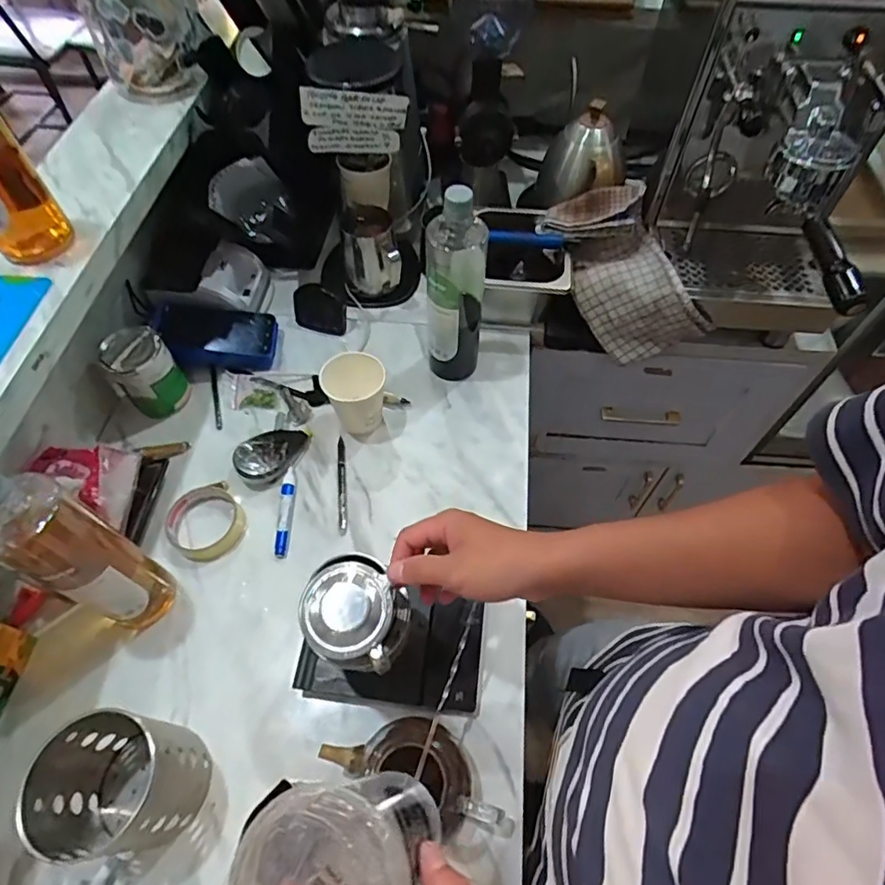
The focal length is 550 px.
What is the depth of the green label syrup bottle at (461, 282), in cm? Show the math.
Edges: (456, 184), (456, 381)
Real size across the line of sight ≈ 24.4 cm
Size in the image = 381 - 184 = 197 px
Depth = focal length · real size / size in the image = 550 · 24.4 / 197 = 68.1 cm
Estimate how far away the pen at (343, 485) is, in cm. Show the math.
Edges: (340, 435), (343, 535)
Real size across the line of sight ≈ 12.5 cm
Size in the image = √((343 - 340)² + (535 - 435)²) = 100 px
Depth = focal length · real size / size in the image = 550 · 12.5 / 100 = 68.8 cm
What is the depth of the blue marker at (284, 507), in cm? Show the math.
Edges: (291, 467), (280, 559)
Real size across the line of sight ≈ 11.3 cm
Size in the image = √((291 - 280)² + (559 - 467)²) = 93 px
Depth = focal length · real size / size in the image = 550 · 11.3 / 93 = 66.8 cm
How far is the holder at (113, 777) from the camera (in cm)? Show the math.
Edges: (22, 784), (211, 783)
Real size across the line of sight ≈ 16.3 cm
Size in the image = √((211 - 22)² + (784 - 783)²) = 189 px
Depth = focal length · real size / size in the image = 550 · 16.3 / 189 = 47.4 cm
